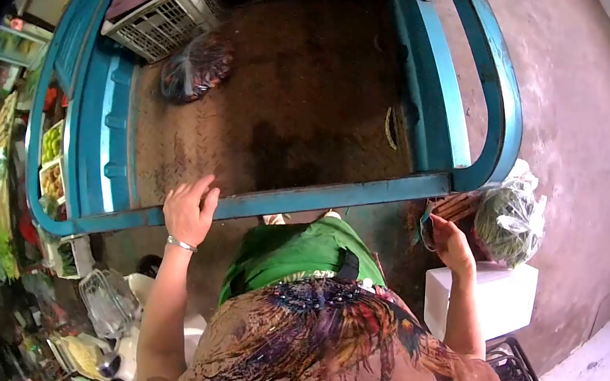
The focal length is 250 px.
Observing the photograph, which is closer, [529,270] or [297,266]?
[297,266]

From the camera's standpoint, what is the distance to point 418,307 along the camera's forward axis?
1.138m

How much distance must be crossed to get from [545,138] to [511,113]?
53.34 inches

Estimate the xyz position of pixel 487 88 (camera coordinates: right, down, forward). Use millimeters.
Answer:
(221, -133, 228)

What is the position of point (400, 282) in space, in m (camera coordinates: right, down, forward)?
(0.508, 0.496, 1.200)

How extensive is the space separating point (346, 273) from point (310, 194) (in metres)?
0.140

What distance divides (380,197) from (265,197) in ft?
0.626

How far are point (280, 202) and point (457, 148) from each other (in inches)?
12.37

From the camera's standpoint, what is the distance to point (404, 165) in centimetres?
66.1

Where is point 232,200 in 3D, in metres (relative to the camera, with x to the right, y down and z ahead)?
(-0.122, 0.015, 0.405)

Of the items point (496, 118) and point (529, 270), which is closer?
point (496, 118)

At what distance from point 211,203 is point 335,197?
20.7cm

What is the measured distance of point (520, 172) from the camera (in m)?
0.932

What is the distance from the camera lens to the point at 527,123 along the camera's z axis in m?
0.987

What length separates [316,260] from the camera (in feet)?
1.301

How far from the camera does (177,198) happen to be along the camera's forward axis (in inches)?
15.62

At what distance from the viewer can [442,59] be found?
35.6cm

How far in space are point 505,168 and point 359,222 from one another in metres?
1.068

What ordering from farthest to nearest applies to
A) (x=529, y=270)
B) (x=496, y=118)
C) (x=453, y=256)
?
(x=529, y=270), (x=453, y=256), (x=496, y=118)

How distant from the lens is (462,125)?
357mm

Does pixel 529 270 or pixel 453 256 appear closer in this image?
pixel 453 256

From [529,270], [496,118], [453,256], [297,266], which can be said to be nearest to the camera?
[496,118]

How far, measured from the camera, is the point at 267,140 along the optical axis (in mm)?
766
